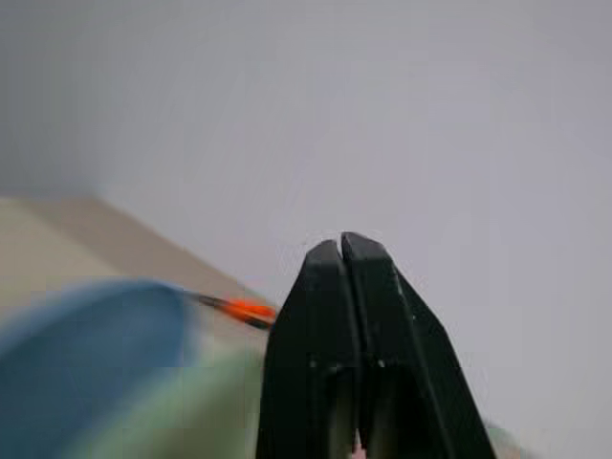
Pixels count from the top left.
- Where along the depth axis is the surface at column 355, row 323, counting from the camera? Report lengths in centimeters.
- 6.4cm
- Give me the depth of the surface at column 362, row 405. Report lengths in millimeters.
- 64mm
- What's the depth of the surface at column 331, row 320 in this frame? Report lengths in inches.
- 2.5in
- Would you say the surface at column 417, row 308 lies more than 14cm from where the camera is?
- nope
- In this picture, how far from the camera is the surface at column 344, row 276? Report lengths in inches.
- 2.8in
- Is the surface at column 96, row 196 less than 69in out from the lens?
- yep
